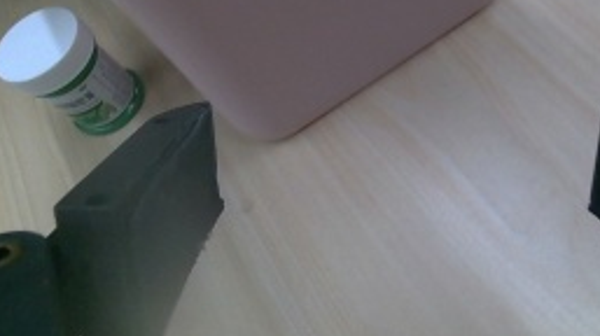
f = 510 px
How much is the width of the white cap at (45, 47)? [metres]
0.037
